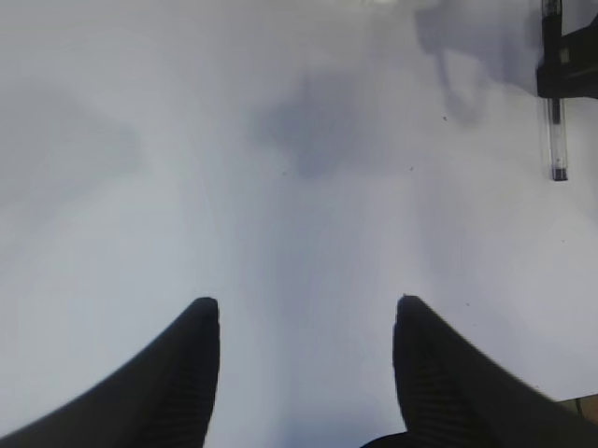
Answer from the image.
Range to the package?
This photo doesn't show any package.
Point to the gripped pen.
(557, 140)
